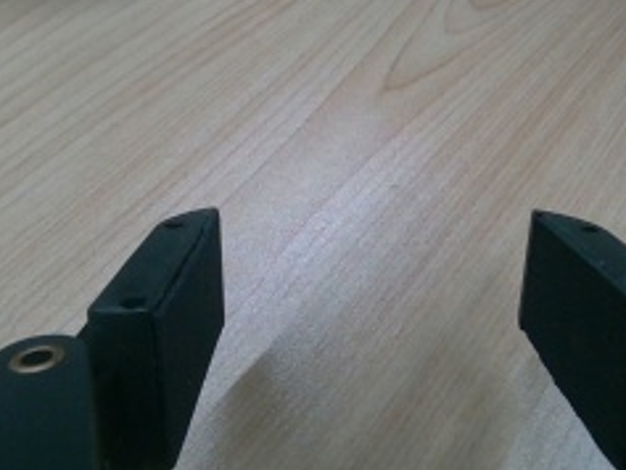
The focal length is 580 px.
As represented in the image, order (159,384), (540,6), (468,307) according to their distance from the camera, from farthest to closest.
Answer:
(540,6) > (468,307) > (159,384)

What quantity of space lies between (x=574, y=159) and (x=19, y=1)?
6.89 inches

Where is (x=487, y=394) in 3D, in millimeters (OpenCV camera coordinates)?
(34, 31, 113)

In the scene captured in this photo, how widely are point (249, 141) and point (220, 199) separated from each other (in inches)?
0.76

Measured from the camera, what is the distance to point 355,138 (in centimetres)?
14.9

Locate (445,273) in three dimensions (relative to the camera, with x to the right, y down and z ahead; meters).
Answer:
(0.029, 0.008, 0.128)

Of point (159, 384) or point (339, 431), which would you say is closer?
point (159, 384)

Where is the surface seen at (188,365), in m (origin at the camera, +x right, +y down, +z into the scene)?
(-0.017, 0.018, 0.080)

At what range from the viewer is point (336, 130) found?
0.15 meters

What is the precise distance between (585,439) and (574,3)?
13.3 cm

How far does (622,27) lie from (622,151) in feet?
0.16

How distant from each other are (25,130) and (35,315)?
0.06 meters

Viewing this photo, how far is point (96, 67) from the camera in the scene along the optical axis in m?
0.17

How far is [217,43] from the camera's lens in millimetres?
170

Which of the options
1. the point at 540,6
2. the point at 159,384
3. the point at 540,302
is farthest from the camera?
the point at 540,6

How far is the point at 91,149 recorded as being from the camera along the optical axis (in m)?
0.15

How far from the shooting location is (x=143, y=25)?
176 mm

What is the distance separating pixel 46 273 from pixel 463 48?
127 millimetres

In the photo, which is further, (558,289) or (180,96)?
(180,96)

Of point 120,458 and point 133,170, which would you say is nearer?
point 120,458

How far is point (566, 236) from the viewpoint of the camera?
8.6 centimetres

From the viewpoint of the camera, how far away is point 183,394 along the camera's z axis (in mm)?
77

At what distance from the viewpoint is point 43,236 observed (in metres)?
0.14
